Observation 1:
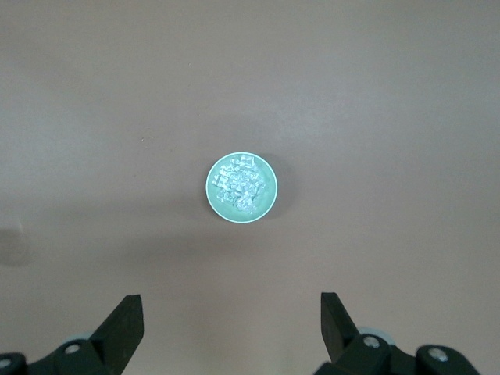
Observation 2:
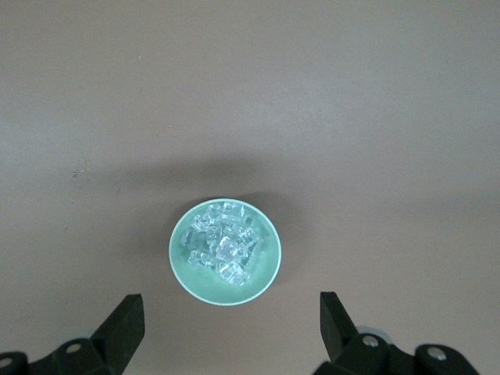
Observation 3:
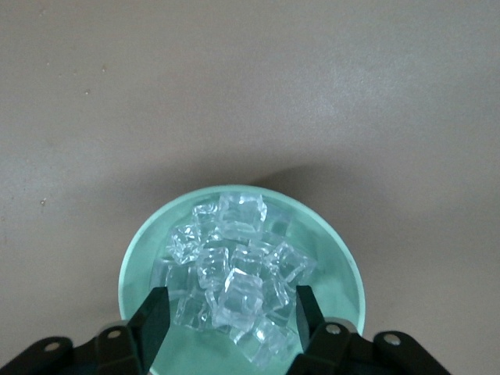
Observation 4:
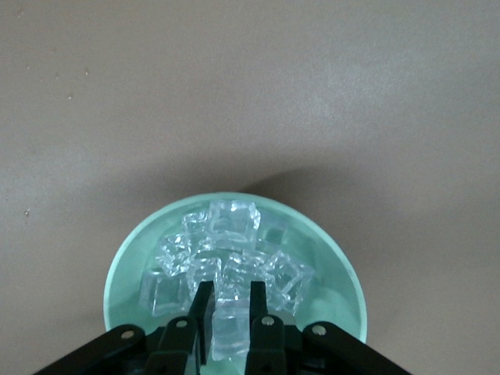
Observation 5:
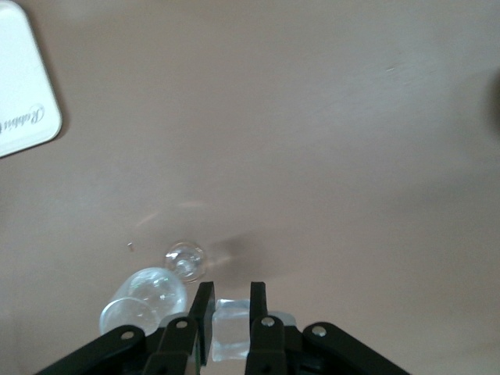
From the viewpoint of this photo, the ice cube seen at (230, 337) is 15 centimeters away.
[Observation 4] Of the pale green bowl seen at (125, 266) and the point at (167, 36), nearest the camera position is the pale green bowl seen at (125, 266).
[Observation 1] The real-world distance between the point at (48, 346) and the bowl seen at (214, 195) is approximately 52 centimeters.
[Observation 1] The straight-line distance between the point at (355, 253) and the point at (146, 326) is 48 centimeters.
